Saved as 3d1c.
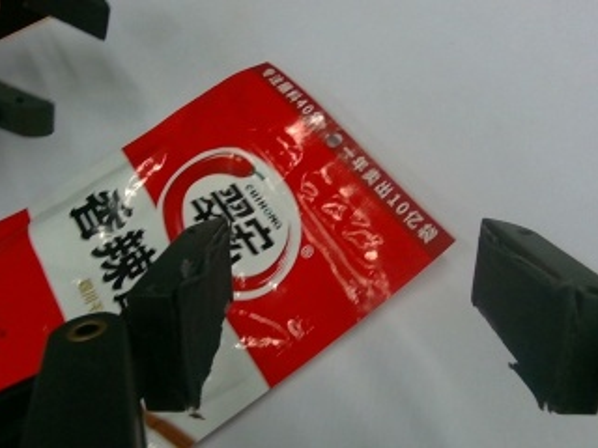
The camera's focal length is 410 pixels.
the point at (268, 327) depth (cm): 17.7
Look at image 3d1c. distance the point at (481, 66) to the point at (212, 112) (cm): 15.2
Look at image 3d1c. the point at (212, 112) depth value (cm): 22.8
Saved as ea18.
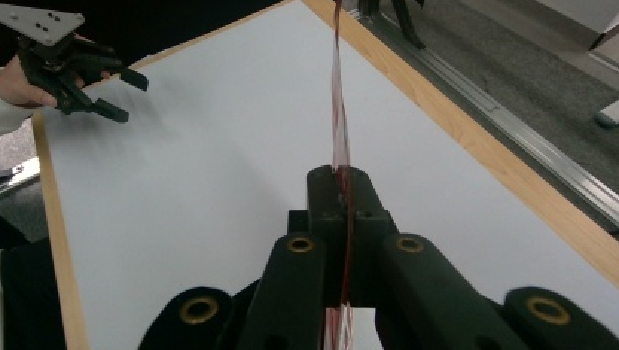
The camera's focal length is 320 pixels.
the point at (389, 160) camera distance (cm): 43.4
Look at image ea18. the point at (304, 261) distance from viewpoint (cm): 6.8
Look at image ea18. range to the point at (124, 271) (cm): 38.3
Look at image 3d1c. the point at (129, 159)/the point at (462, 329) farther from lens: point at (129, 159)
